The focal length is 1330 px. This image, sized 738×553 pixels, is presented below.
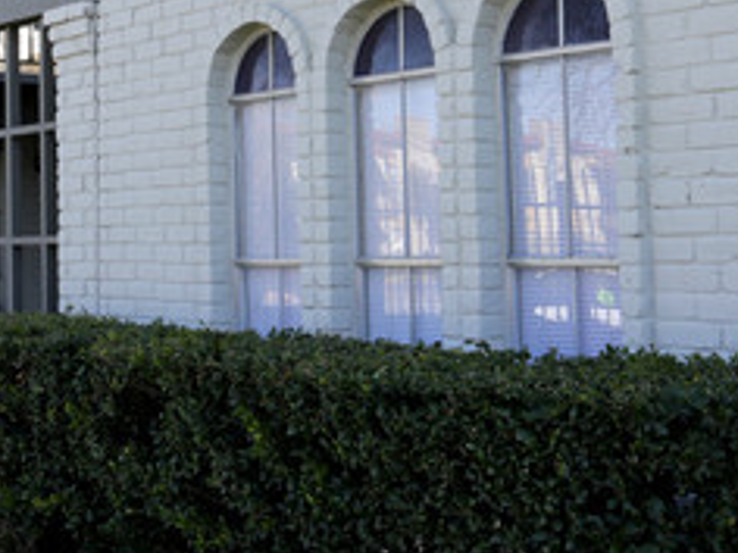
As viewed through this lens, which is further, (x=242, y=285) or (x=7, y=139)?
(x=7, y=139)

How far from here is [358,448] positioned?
477 centimetres

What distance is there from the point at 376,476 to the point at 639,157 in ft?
5.63

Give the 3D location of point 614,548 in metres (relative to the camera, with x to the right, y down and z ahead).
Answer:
(0.68, 0.76, 4.02)

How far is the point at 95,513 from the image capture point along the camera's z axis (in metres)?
6.28

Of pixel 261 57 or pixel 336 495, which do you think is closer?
pixel 336 495

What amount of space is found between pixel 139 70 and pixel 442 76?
2402 mm

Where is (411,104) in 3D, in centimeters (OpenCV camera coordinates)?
(20, -84, 655)

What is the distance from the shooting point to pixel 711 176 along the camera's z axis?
527 centimetres

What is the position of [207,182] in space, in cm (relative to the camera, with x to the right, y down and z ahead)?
(-89, -52, 736)

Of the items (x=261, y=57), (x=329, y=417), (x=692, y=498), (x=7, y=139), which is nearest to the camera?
(x=692, y=498)

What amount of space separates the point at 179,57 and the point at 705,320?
139 inches

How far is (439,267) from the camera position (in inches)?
253

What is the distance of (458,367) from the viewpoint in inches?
187

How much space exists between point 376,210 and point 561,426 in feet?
9.07

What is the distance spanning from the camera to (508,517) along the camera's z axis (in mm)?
4359

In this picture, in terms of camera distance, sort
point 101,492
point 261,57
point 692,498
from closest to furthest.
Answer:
point 692,498 → point 101,492 → point 261,57

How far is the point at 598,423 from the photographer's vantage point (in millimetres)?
4065

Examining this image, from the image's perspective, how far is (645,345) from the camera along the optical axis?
5469mm

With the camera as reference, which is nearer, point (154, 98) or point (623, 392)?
point (623, 392)

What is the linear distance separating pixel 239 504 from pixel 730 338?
195 cm

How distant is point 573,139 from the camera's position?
5884 millimetres

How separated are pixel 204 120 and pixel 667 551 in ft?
13.7
